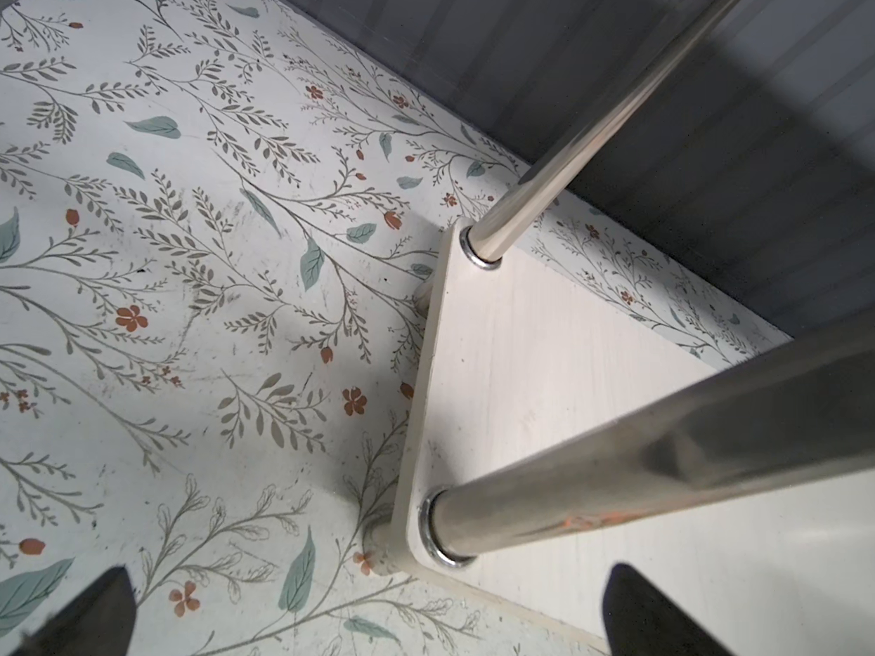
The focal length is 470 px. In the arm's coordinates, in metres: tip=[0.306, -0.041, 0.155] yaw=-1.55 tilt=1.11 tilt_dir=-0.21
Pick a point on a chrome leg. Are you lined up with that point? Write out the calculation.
Chrome leg: at (643, 470)
Going straight down, the gripper lands at: (222, 635)
Offset right in the image ≈ 0.067 m
Offset up in the image ≈ 0.026 m
Image right, in the arm's axes = (cos(yaw), sin(yaw)) = (cos(-1.55), sin(-1.55)) = (0.021, -1.000)
Image up, in the arm's axes = (-sin(yaw), cos(yaw)) = (1.000, 0.021)
Move = offset right · image right + offset up · image up = 0.067 · (0.021, -1.000) + 0.026 · (1.000, 0.021) = (0.027, -0.066) m
Goal = tip + move = (0.306, -0.041) + (0.027, -0.066) = (0.333, -0.107) m
Length of the move = √(0.027² + (-0.066)²) = 0.071 m
Lined up (within 0.02 m)? 0.071 ≥ 0.02, so no
